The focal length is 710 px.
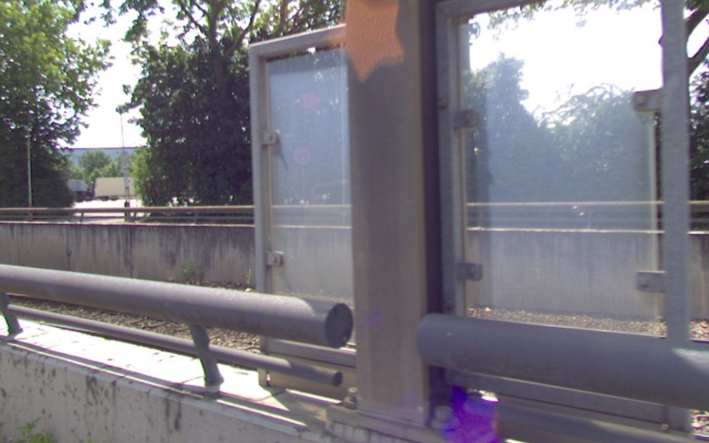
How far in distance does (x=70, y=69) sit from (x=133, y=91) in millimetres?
15782

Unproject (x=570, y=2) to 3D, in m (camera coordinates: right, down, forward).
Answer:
(0.59, -0.58, 1.95)

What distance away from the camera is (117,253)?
17.5 metres

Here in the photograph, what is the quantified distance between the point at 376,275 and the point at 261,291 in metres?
2.65

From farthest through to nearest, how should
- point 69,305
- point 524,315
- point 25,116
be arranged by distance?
1. point 25,116
2. point 69,305
3. point 524,315

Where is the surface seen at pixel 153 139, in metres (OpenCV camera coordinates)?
(-9.19, -3.66, 32.32)

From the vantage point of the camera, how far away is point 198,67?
32862mm

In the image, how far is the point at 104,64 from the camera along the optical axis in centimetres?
4693

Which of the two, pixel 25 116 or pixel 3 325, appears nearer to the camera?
pixel 3 325

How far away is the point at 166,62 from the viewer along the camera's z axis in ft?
103

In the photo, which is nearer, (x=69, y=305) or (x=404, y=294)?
(x=404, y=294)

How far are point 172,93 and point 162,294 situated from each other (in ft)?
61.9

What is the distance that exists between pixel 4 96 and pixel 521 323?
3981 centimetres

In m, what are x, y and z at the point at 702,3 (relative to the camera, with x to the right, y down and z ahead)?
(0.83, -0.50, 1.71)

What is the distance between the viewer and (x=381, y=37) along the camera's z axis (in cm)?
210

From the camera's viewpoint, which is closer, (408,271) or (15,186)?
(408,271)

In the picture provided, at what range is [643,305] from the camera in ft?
32.2

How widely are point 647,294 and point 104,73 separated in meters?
44.1

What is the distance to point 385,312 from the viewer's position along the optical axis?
36.6 ft

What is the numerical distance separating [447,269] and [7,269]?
15351mm

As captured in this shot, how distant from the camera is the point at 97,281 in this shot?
712 inches

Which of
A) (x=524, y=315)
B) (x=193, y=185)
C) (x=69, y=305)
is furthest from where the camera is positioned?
(x=193, y=185)

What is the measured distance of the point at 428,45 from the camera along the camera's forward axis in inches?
79.3
